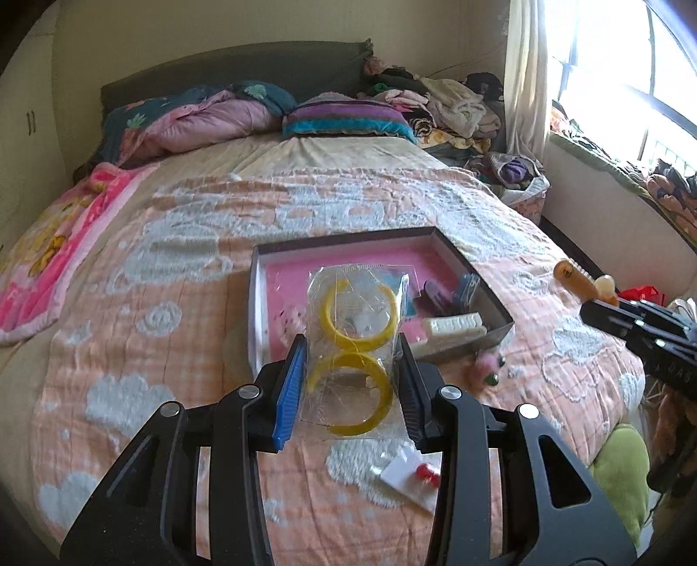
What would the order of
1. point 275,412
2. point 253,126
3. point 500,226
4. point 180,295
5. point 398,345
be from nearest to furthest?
point 275,412
point 398,345
point 180,295
point 500,226
point 253,126

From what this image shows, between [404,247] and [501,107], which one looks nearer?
[404,247]

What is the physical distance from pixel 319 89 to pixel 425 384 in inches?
81.13

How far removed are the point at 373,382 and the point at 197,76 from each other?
2.173 metres

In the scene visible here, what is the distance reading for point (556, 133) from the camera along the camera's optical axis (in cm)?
119.0

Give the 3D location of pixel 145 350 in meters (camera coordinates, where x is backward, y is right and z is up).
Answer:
(-0.263, -0.259, -0.094)

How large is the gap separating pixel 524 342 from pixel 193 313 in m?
0.453

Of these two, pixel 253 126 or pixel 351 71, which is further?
pixel 351 71

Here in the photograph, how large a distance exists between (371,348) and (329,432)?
0.136 ft

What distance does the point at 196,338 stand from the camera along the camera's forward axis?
0.944ft

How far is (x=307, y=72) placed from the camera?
1498 millimetres

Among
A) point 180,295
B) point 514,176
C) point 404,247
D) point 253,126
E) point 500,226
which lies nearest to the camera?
point 180,295

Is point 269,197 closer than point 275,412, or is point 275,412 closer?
point 275,412

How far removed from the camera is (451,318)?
0.286m

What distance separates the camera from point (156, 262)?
0.394m

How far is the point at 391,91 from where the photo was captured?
1367 millimetres

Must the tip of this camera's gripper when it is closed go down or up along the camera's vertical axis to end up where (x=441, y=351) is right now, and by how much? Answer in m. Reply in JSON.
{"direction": "down", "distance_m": 0.041}

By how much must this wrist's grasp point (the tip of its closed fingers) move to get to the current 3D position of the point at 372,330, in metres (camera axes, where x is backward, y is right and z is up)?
(0.019, 0.011, 0.012)

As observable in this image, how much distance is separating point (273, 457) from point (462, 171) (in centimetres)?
85.2

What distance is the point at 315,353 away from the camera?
110 mm

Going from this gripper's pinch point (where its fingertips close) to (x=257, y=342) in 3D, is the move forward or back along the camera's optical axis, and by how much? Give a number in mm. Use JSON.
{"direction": "forward", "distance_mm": 146}

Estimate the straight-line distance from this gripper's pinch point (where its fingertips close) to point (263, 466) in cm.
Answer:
16.9

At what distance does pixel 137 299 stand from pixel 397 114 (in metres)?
1.293

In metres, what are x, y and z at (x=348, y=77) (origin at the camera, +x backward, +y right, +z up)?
(-1.580, 0.008, 1.476)

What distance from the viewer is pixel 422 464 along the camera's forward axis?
0.191m

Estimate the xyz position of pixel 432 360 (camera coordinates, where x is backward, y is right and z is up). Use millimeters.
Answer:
(-265, 90, -88)

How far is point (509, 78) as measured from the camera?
46.99 inches
